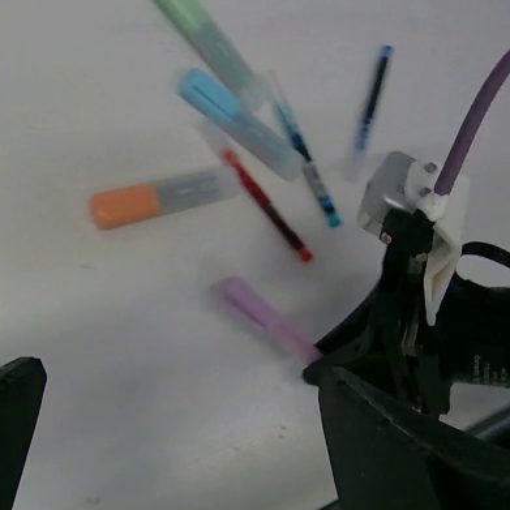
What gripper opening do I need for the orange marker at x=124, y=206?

1.0in

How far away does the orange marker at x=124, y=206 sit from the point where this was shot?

13.9in

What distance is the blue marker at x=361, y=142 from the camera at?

18.1in

